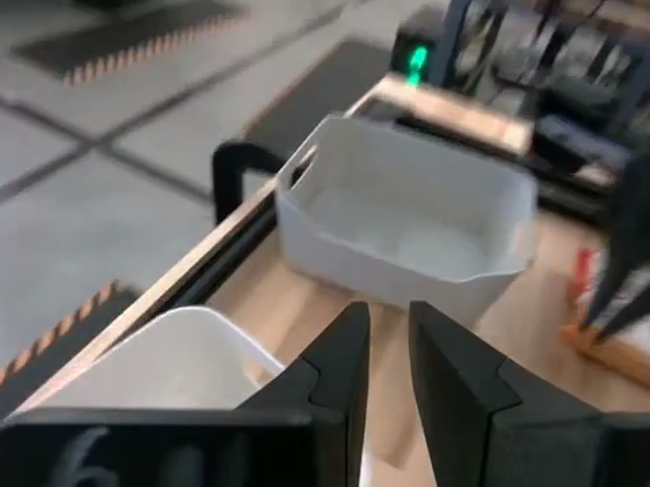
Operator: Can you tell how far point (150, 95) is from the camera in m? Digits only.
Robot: 2.25
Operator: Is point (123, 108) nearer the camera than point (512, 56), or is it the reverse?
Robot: point (123, 108)
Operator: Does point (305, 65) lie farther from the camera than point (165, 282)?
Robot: yes
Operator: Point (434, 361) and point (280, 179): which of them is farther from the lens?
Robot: point (280, 179)
